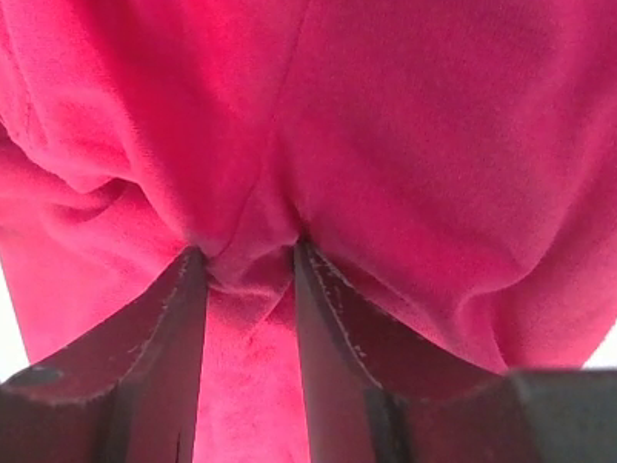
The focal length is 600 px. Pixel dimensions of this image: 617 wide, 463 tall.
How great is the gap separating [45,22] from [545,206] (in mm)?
104

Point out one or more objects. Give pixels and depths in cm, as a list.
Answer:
- magenta cloth [248, 256]: 14.1 cm

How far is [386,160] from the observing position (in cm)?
12.3

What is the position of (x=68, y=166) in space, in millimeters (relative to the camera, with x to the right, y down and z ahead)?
(-59, -16, 141)

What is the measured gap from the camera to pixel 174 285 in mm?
111

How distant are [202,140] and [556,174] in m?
0.071

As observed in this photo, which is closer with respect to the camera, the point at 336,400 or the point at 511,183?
the point at 336,400

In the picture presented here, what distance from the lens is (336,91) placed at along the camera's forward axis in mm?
119

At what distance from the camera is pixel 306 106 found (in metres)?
0.123

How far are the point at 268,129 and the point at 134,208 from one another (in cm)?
4.9

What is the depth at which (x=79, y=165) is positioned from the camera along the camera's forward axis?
139 mm

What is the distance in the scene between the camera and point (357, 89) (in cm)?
11.7

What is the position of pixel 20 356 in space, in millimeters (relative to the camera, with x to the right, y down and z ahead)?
(-140, 61, 285)

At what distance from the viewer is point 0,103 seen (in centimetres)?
15.0

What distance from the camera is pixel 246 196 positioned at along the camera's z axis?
0.447 ft

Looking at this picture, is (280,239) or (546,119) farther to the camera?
(280,239)

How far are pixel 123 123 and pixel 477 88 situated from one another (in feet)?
0.231

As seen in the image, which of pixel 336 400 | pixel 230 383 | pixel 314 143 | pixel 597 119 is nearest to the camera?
pixel 336 400
